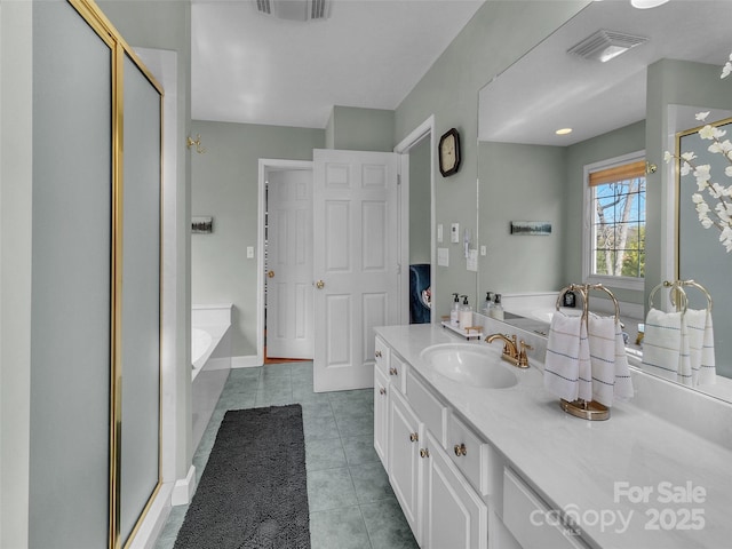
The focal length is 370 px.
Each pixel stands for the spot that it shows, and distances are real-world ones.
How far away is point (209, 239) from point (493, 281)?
9.59 ft

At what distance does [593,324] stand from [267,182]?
3.60 meters

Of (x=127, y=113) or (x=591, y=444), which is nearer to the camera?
(x=591, y=444)

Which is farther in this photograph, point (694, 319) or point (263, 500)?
point (263, 500)

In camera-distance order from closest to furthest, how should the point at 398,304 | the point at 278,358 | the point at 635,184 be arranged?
1. the point at 635,184
2. the point at 398,304
3. the point at 278,358

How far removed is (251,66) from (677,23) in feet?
7.81

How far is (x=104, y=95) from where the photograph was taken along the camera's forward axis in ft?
3.74

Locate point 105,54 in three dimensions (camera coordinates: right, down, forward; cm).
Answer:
(-81, -69, 114)

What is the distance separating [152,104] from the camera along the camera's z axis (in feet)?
5.11

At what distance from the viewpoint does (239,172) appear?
3725 mm

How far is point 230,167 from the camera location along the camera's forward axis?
12.1 ft

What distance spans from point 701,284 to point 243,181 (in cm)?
365

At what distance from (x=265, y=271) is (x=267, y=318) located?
1.73 ft

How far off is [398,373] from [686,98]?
1.32m

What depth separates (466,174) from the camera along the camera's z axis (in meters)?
2.06

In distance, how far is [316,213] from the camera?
3078mm

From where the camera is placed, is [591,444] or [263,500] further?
[263,500]

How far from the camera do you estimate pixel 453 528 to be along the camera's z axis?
1.07 m

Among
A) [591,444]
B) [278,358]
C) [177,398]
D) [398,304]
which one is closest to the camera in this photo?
[591,444]

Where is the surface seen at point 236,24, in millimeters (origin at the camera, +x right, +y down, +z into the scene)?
(-735, -1415, 2070)

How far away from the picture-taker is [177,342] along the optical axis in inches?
67.9

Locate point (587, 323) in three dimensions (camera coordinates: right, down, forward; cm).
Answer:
(61, 13, 100)

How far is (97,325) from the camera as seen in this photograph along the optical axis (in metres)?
1.12
